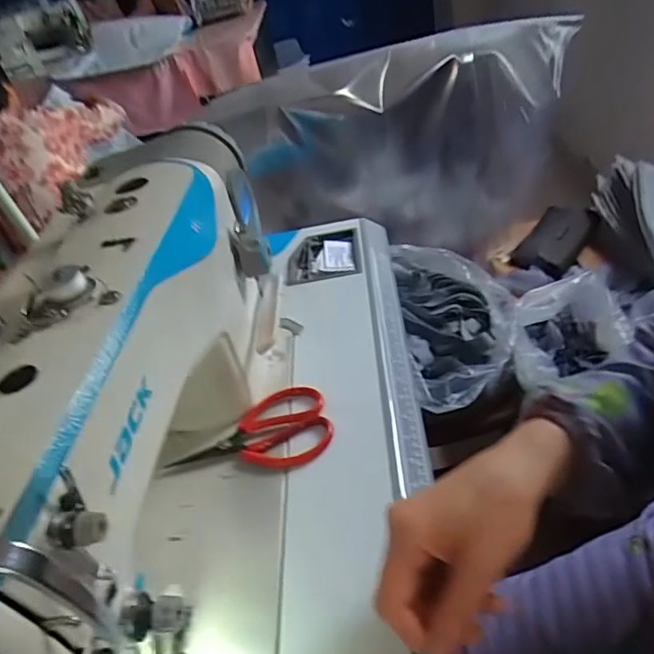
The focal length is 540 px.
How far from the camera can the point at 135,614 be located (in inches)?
11.04

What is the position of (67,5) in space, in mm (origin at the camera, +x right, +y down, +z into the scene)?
(-1103, -1369, 2299)

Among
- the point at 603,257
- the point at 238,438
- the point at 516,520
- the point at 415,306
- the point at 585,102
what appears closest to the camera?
the point at 516,520

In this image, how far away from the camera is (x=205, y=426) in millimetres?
541

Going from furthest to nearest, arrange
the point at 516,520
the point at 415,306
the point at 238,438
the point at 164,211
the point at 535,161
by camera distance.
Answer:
1. the point at 535,161
2. the point at 415,306
3. the point at 238,438
4. the point at 164,211
5. the point at 516,520

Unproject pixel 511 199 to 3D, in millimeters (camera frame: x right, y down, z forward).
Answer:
(374, -259, 1096)

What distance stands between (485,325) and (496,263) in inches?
16.86

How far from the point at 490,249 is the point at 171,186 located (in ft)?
3.30

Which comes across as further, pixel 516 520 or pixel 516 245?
pixel 516 245

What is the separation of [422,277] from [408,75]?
34.5cm

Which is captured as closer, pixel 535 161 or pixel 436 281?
pixel 436 281

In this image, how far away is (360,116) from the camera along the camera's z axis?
1021mm

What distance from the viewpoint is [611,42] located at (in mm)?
1221

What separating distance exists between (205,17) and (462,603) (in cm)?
267.4

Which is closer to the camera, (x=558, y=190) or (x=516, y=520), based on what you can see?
(x=516, y=520)

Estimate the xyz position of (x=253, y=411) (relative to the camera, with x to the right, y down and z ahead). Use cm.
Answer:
(-7.4, 8.4, 54.0)

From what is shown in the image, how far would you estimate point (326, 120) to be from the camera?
98.7 cm

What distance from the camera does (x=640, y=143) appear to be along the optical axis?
4.497 feet

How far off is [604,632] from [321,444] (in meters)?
0.29

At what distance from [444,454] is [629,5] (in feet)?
3.54

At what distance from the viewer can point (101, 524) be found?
0.23 meters

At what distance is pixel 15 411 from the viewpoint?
268 mm

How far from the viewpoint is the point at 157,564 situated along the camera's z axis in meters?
0.44
